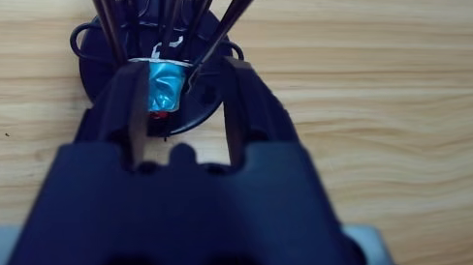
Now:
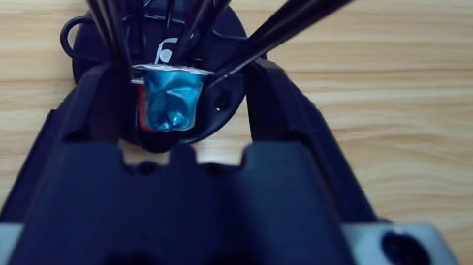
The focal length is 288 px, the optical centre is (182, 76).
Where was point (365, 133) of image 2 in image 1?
[333, 126]
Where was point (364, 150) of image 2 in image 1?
[333, 140]
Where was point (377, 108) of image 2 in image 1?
[344, 104]
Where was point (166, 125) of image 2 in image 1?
[156, 107]
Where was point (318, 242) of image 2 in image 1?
on the gripper
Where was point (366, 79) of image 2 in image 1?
[334, 79]
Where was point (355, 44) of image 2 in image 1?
[324, 49]
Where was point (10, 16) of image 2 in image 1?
[25, 23]
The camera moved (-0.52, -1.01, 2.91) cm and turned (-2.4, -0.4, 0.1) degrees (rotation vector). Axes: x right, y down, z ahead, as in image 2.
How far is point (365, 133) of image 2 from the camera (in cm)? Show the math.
Same point in image 1: (333, 126)
Lens distortion: small
Corrected for the turn = (333, 126) rotated by (2.4, 0.4, -0.1) degrees = (335, 114)
Shift in x = 335 - 365 = -30 px
Pixels from centre = 335 - 182 = 153 px
Depth = (focal length × move right - pixels from centre × move ahead) / shift = (288 × (-0.52) - 153 × 2.91) / (-30) = (-149.76 - 445.23) / (-30) = -594.99 / (-30) = 19.8 cm
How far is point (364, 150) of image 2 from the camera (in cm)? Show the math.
Same point in image 1: (333, 140)
Lens distortion: small
Corrected for the turn = (333, 140) rotated by (2.4, 0.4, -0.1) degrees = (334, 127)
Shift in x = 334 - 364 = -30 px
Pixels from centre = 334 - 182 = 152 px
Depth = (focal length × move right - pixels from centre × move ahead) / shift = (288 × (-0.52) - 152 × 2.91) / (-30) = (-149.76 - 442.32) / (-30) = -592.08 / (-30) = 19.7 cm
